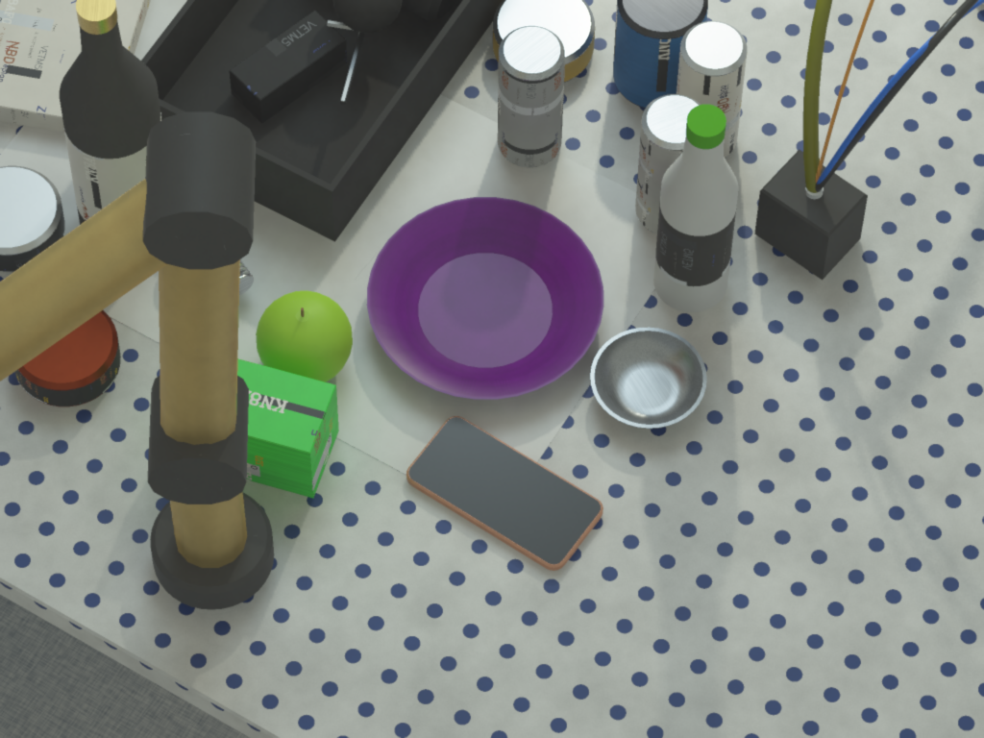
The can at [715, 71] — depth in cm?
approximately 301 centimeters
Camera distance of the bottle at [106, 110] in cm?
approximately 290 centimeters
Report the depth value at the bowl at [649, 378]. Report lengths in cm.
approximately 301 centimeters
